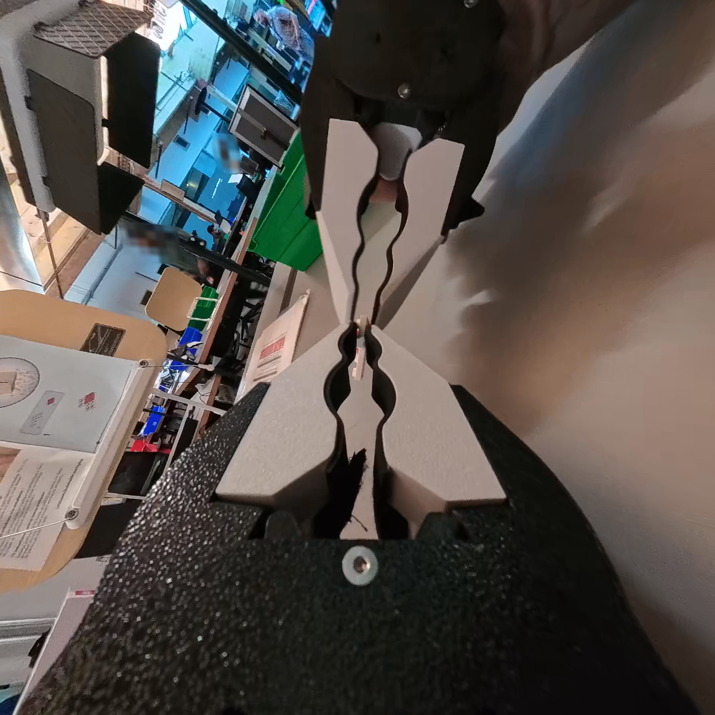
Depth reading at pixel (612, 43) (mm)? 182 mm
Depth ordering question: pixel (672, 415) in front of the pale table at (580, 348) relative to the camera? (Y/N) Y
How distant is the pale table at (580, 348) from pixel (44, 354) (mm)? 583 mm
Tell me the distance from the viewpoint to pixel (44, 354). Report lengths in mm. 400 mm
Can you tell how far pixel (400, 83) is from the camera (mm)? 133 mm
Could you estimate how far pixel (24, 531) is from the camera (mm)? 330 mm
